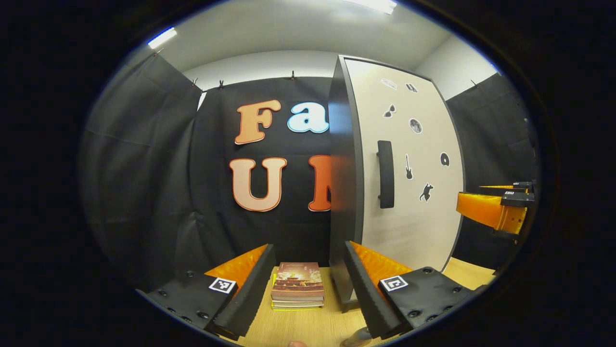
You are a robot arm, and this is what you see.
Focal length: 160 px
Please compare pixel (338,191) and pixel (351,78) and say which is nearer to the camera. Pixel (351,78).
what depth is pixel (294,128) at Around 806 millimeters.
Let me know whether pixel (437,203) is farther from the camera than 450 millimeters. No.
How far from the camera would you say pixel (364,250) is? Around 120 millimeters.
If you measured straight from pixel (351,78) to pixel (364,250) with a ruler, what would you get? Around 425 millimeters.
Along the viewing direction, how far away is pixel (360,73)? Around 320 millimeters.
